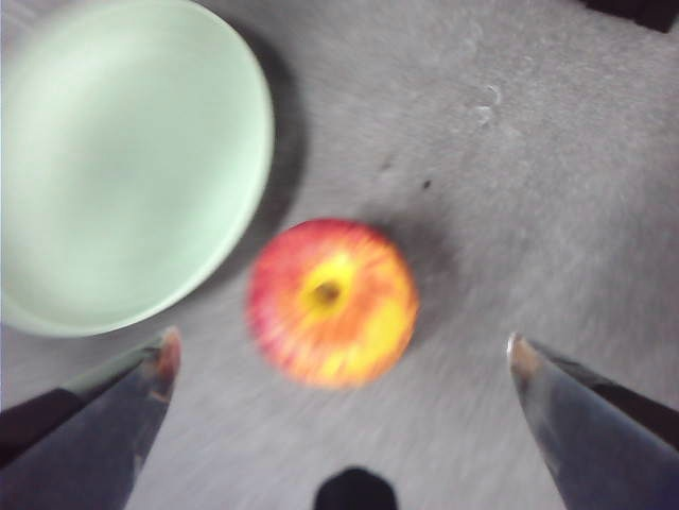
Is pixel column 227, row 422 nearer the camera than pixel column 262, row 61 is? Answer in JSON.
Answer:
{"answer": true}
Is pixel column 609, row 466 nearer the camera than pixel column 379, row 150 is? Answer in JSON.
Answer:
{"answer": true}
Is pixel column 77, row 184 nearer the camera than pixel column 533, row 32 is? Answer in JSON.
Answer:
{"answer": false}
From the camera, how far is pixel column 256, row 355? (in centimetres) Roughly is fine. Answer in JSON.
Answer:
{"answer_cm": 25}
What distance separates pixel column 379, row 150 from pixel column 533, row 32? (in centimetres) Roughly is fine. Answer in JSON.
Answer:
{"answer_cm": 10}
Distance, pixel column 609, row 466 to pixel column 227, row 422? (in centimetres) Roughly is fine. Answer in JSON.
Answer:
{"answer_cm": 19}
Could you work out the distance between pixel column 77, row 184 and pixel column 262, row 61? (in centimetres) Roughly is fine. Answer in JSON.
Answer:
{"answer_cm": 13}
